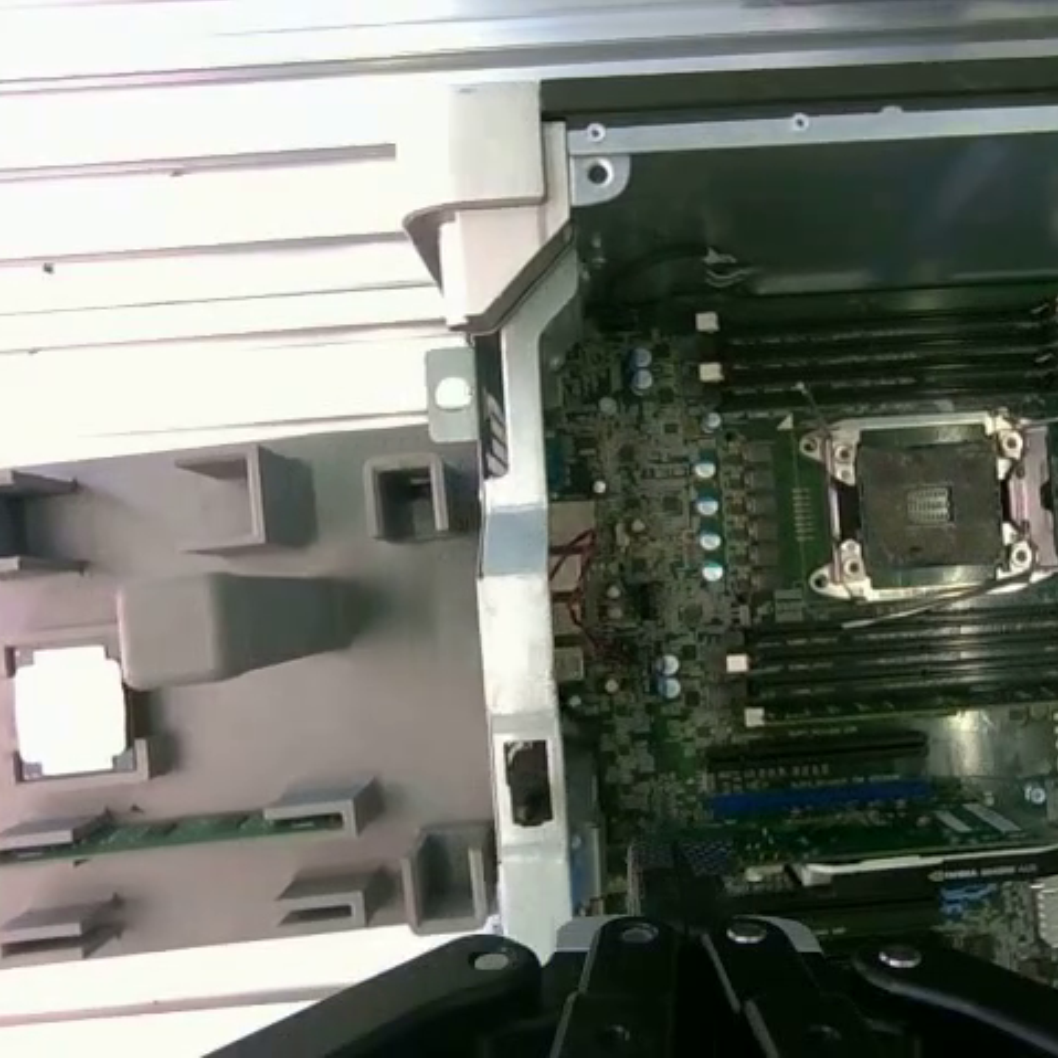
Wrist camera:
| camera depth of the cpu near (x=80, y=710) | 13.7 inches. |
| the cpu near (x=80, y=710) - width | 1.8 inches. |
